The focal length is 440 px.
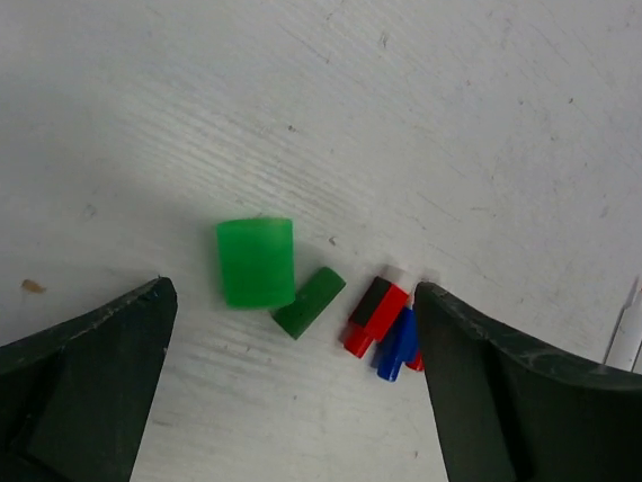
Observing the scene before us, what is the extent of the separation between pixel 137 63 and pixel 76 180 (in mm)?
42

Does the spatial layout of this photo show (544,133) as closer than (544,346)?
No

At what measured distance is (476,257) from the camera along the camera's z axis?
21.6 cm

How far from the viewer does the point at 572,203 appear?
0.781 feet

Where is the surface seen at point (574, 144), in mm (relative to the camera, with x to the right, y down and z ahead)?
(131, -50, 231)

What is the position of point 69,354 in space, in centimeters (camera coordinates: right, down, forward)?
(-5.1, 2.3, 8.7)

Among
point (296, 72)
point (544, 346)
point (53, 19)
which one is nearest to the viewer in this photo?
point (544, 346)

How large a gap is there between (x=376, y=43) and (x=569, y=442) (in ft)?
0.502

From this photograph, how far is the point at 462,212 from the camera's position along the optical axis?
0.207 m

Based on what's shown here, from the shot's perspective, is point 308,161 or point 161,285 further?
point 308,161

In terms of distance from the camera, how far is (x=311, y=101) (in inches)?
6.51

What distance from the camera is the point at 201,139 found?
0.151m

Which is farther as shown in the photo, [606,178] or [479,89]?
[606,178]

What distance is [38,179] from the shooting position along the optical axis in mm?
132

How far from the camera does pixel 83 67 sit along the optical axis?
13.2cm

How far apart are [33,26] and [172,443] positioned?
0.486 ft

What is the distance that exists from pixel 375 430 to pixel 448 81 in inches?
6.34

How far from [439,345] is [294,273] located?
2.60 inches

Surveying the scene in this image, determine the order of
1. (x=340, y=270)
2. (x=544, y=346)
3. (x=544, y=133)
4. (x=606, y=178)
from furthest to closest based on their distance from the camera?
(x=606, y=178) > (x=544, y=133) > (x=340, y=270) > (x=544, y=346)

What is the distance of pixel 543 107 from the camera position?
0.711ft

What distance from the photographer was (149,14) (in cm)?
13.7

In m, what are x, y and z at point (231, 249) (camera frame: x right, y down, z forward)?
(-0.031, 0.003, 0.154)

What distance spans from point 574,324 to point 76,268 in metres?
0.258
